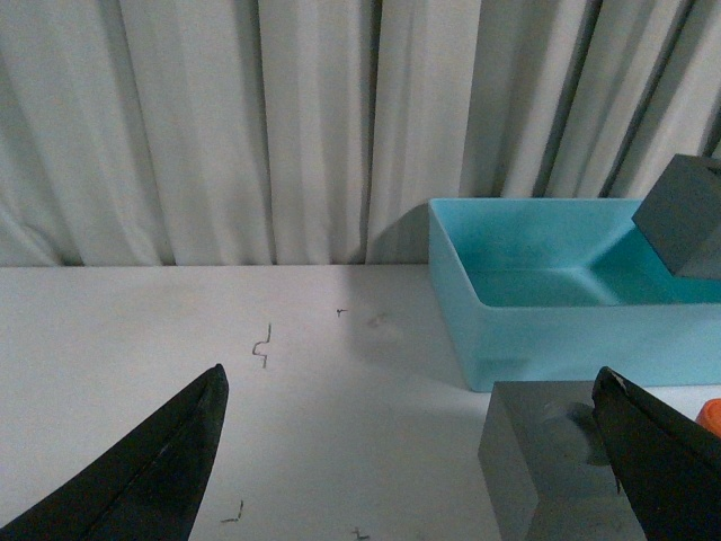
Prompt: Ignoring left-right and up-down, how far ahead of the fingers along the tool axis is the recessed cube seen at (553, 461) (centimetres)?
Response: About 9.4 cm along the axis.

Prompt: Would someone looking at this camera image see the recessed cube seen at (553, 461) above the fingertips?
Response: No.

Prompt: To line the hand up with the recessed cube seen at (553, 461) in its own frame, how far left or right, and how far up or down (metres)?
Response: Move the gripper 0.104 m to the right and 0.154 m down.

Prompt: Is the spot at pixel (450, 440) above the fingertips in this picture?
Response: No.

